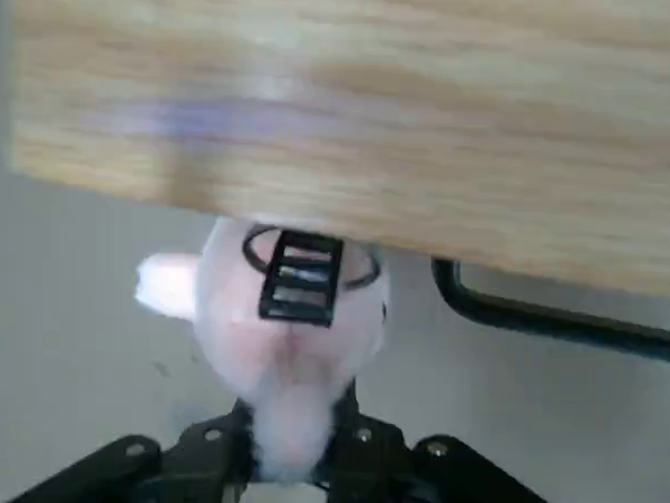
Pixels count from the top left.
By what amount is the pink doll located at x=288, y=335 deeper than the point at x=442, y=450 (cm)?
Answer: 2.9
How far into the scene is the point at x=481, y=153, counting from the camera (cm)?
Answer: 5.0
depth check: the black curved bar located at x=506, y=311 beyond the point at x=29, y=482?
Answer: No.
